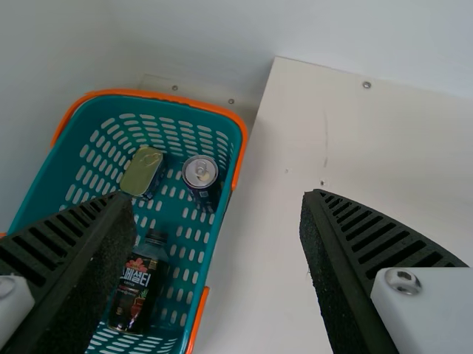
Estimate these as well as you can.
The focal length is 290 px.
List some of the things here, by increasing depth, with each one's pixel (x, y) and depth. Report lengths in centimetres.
1. soda can: [200, 172]; 43.2 cm
2. dark plastic bottle: [143, 278]; 45.5 cm
3. teal plastic basket: [98, 138]; 47.0 cm
4. rectangular tin can: [143, 175]; 54.3 cm

